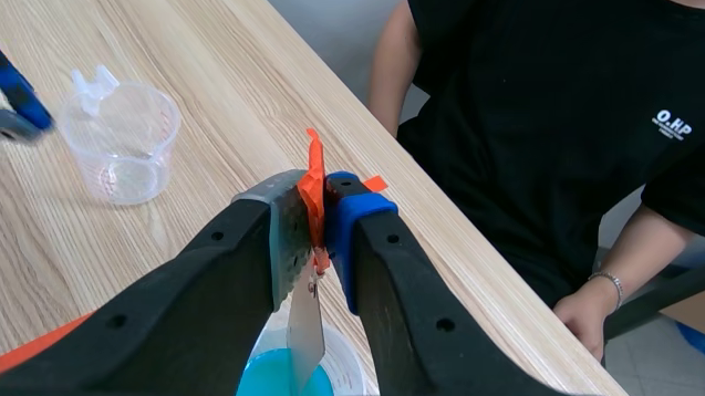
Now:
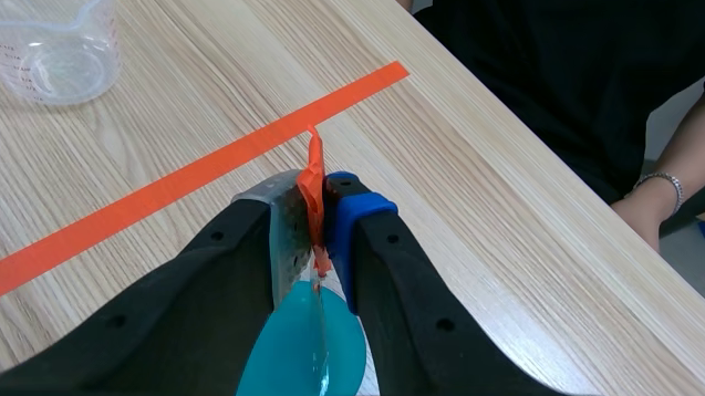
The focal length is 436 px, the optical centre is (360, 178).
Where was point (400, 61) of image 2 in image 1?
[380, 175]
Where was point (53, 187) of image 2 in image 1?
[115, 266]
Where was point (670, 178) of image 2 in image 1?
[611, 278]
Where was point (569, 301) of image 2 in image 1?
hidden
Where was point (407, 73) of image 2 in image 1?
[386, 186]
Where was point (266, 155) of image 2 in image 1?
hidden
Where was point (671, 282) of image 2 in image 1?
[591, 367]
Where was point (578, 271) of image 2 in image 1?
[512, 354]
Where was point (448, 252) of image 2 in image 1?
hidden
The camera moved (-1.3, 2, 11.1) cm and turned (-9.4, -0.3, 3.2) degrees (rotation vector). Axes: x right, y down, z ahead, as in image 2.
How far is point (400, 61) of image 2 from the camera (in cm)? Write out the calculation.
Same point in image 1: (380, 175)
Lens distortion: small
Without the rotation = (380, 175) rotated by (9.4, 0.3, -3.2) degrees = (380, 102)
Parallax in y = 102 − 61 = 41 px
Pixels from centre = 102 − 178 = -76 px
Depth = (focal length × move down − pixels from centre × move ahead) / parallax = (436 × 2 − (-76) × 11.1) / 41 = (872 − (-843.6)) / 41 = 1715.6 / 41 = 41.8 cm
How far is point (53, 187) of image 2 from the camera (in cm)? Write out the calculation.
Same point in image 1: (115, 266)
Lens distortion: small
Without the rotation = (115, 266) rotated by (9.4, 0.3, -3.2) degrees = (126, 206)
Parallax in x = 126 − 53 = 73 px
Pixels from centre = 126 − 360 = -234 px
Depth = (focal length × move right − pixels from centre × move ahead) / parallax = (436 × (-1.3) − (-234) × 11.1) / 73 = (-566.8 − (-2597.4)) / 73 = 2030.6 / 73 = 27.8 cm
